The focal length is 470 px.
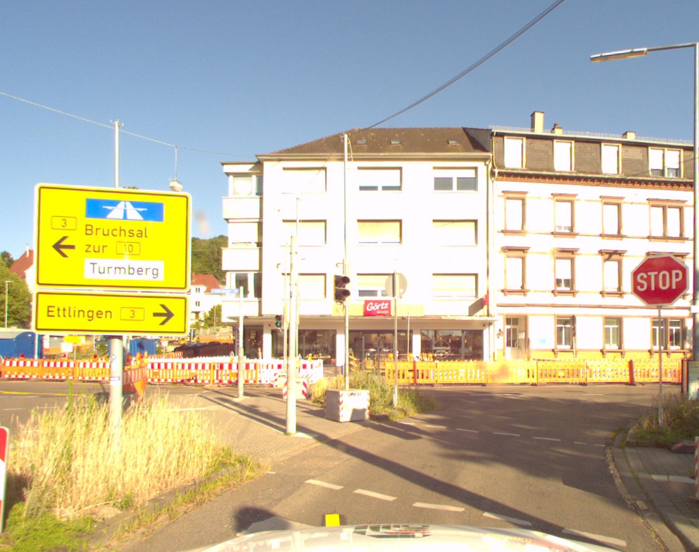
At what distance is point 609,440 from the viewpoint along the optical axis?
736 centimetres

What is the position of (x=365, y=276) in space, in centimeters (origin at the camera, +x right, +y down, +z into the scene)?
(99, 9, 2640)

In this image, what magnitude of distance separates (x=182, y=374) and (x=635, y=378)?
784 inches

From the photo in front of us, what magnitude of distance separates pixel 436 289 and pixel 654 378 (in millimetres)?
11450

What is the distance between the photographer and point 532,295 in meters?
25.5

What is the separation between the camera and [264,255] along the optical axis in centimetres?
2693

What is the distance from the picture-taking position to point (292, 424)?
314 inches

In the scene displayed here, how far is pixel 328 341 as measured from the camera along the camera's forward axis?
30357 millimetres

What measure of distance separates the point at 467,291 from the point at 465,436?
18.7 m

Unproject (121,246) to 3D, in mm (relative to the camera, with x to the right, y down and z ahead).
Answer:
(-2699, -311, 5939)

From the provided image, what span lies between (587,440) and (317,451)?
4543 millimetres

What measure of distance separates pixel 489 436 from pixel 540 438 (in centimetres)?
89

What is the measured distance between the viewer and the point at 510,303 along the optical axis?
25.2 metres

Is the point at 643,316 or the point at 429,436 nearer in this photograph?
the point at 429,436

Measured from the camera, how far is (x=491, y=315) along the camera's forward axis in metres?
25.1

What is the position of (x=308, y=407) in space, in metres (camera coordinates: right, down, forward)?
(-1.00, 3.29, 11.53)

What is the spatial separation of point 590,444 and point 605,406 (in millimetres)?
5716

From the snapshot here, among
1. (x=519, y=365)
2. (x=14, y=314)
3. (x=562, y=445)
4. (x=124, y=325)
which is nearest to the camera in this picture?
(x=124, y=325)

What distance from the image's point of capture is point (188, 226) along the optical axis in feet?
19.9

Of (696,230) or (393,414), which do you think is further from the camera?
(696,230)

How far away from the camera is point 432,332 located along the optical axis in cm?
2974

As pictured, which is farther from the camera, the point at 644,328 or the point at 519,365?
the point at 644,328

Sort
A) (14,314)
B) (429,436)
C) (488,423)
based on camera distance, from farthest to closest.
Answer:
(14,314) > (488,423) > (429,436)
